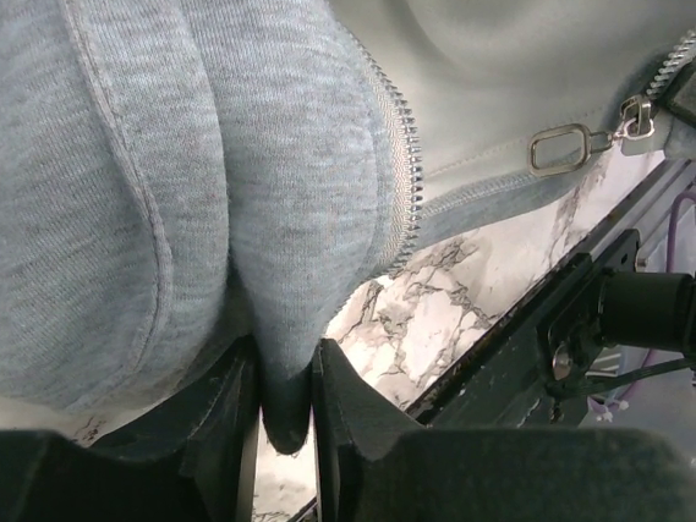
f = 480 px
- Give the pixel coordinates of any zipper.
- (396, 136)
